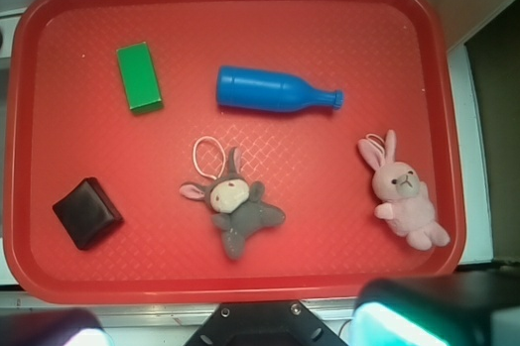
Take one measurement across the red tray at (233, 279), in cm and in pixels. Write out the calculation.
Physical size ≈ 41.9 cm
Opposite edges: (6, 145), (455, 130)
Size in the image = √((455 − 6)² + (145 − 130)²) = 449 px
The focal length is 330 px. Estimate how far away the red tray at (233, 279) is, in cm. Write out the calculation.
Depth = focal length × physical size ÷ size in the image = 330 × 41.9 ÷ 449 = 30.8 cm
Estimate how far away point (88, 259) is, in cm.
29.2
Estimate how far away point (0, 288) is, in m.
0.30
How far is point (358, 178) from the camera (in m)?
0.31
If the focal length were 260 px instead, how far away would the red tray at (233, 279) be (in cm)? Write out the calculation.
Depth = focal length × physical size ÷ size in the image = 260 × 41.9 ÷ 449 = 24.3 cm
